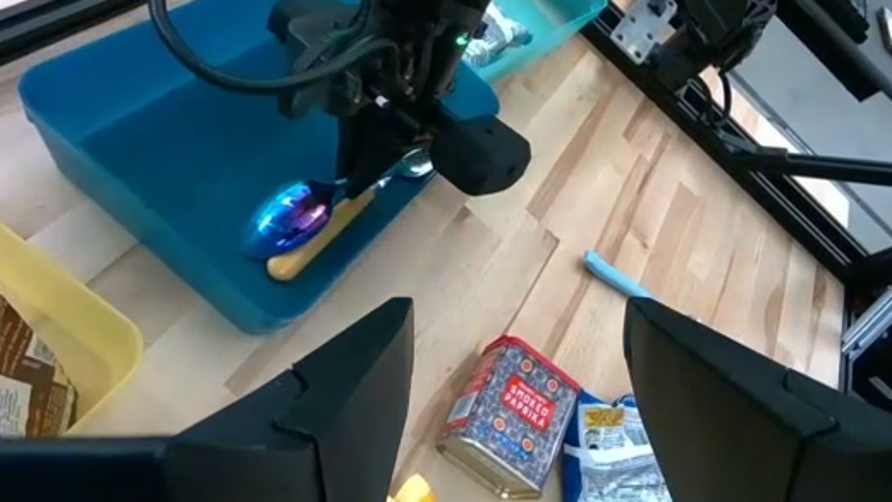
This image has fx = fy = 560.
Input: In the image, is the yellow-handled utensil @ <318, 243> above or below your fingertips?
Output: Above
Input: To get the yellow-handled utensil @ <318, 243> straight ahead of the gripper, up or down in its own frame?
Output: Down
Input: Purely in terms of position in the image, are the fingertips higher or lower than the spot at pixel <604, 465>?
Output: Higher
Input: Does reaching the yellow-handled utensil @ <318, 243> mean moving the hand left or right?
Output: Left
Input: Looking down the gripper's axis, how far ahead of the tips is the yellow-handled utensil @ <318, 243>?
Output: 0.246m
